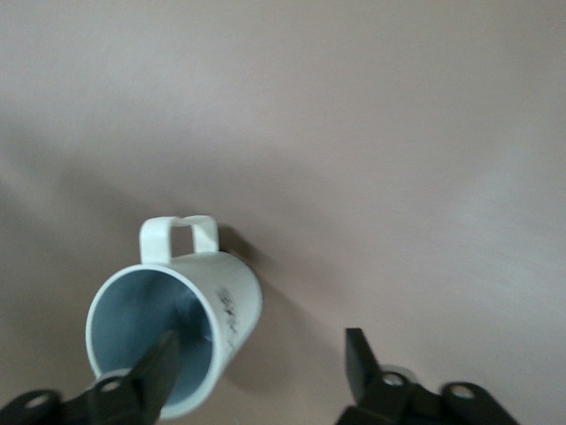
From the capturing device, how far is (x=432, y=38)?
0.785 ft

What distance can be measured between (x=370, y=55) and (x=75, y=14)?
255 millimetres

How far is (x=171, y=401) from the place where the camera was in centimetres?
16.5

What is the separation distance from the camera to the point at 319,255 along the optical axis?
0.26 metres

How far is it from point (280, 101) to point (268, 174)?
5.7 centimetres

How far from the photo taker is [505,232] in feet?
0.76

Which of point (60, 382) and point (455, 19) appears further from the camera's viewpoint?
point (60, 382)

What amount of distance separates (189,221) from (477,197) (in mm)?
202

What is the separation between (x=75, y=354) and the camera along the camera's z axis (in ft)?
0.98

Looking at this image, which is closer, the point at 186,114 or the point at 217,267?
the point at 217,267

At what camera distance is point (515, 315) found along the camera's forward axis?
0.23 m

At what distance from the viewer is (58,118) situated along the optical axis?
0.981ft

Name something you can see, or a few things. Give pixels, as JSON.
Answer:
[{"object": "cup", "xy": [181, 332]}]

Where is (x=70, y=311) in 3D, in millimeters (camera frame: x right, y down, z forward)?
(-190, 86, 300)

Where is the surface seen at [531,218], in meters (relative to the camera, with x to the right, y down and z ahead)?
(0.166, 0.003, 0.229)

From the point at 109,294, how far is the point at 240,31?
8.35 inches

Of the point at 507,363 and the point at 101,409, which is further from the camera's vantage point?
the point at 507,363

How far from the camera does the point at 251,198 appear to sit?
0.27 meters
